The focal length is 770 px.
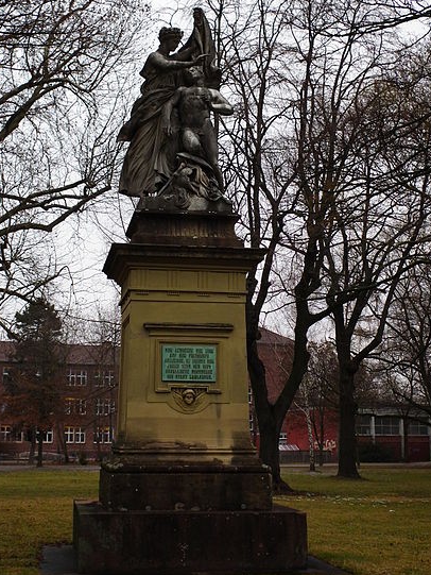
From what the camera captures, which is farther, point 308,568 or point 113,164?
point 113,164

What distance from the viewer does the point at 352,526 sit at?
1291 centimetres

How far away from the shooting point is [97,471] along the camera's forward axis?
37654 millimetres

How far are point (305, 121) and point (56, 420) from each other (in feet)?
115

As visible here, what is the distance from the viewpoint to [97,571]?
7508 millimetres

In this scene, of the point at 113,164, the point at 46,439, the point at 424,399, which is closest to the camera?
the point at 113,164

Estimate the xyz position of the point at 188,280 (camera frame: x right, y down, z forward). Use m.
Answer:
(-0.31, -0.09, 8.86)

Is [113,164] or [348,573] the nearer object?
[348,573]

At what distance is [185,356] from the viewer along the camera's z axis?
28.4 ft

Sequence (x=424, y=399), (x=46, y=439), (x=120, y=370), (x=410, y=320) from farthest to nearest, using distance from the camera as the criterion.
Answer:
(x=46, y=439) > (x=424, y=399) > (x=410, y=320) > (x=120, y=370)

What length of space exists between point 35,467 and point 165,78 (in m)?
42.0

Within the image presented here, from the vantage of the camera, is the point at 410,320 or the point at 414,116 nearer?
the point at 414,116

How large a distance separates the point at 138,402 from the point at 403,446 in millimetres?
61643

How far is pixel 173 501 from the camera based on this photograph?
8.06 meters

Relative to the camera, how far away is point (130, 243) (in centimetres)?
868

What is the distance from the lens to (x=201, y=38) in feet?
33.3

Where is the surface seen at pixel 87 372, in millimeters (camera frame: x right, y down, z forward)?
(-11790, 7826, 71256)

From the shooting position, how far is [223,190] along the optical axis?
9808 mm

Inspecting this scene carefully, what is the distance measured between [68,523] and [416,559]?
5.82 m

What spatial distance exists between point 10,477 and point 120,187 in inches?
932

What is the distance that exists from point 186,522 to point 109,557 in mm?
818

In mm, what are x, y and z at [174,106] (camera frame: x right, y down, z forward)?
(-524, -2314, 9907)

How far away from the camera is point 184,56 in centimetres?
1016
